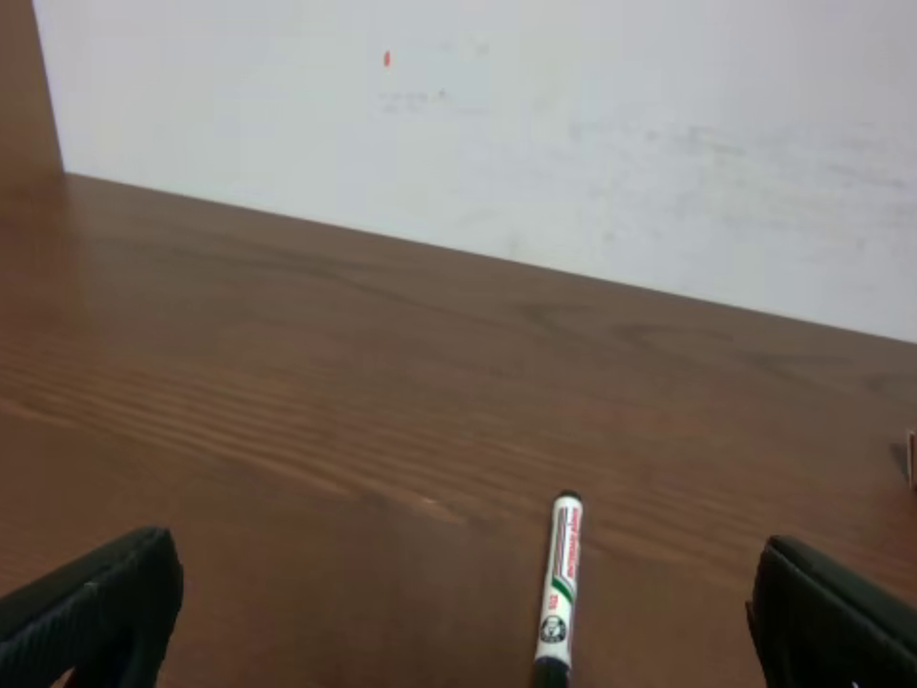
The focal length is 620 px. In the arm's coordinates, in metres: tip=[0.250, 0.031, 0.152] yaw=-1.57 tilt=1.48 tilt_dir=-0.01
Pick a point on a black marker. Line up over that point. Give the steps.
Black marker: pixel (554, 660)
Where the gripper would land: below the image
Error right in the image ~ 0.059 m
Error up in the image ~ 0.084 m
Image right, in the arm's axes = (cos(yaw), sin(yaw)) = (cos(-1.57), sin(-1.57)) = (0.001, -1.000)
Image up, in the arm's axes = (-sin(yaw), cos(yaw)) = (1.000, 0.001)
Move = error right * image right + error up * image up = 0.059 * (0.001, -1.000) + 0.084 * (1.000, 0.001) = (0.084, -0.059) m
Target = tip + move = (0.250, 0.031) + (0.084, -0.059) = (0.334, -0.028) m
Length of the move = sqrt(0.084**2 + (-0.059)**2) = 0.103 m
Lined up already (within 0.02 m)? 0.103 >= 0.02, so no
